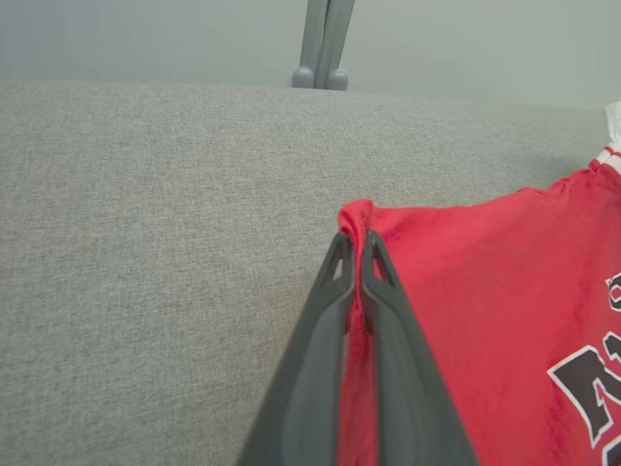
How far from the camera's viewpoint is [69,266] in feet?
0.53

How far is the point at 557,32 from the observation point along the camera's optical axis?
596 mm

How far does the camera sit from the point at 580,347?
172mm

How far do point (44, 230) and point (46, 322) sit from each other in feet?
0.17

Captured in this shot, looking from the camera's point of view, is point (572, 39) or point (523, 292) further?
point (572, 39)

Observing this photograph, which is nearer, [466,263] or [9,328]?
[9,328]

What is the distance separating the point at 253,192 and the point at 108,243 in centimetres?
8.1

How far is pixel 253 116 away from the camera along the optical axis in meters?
0.26

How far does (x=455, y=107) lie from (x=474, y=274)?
0.25 meters

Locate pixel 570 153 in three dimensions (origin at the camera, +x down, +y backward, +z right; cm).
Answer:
(-9.1, -32.1, 29.5)

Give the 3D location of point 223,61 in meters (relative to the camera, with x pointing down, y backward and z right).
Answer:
(-0.287, -0.534, -0.145)

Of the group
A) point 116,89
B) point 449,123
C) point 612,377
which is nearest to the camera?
point 612,377

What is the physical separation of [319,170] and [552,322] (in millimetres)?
182

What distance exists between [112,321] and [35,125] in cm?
15.7

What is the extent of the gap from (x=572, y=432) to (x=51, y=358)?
245 mm

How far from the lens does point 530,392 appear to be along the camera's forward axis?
0.15 meters

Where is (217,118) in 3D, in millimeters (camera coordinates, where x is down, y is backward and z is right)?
(-88, -249, -71)

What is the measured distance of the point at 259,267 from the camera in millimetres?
175

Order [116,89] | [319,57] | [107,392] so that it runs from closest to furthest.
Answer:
[107,392] → [116,89] → [319,57]

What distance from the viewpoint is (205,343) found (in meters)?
0.15

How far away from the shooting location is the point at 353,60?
1.900 feet

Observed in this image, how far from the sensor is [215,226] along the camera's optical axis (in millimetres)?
186

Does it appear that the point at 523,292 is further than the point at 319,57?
No
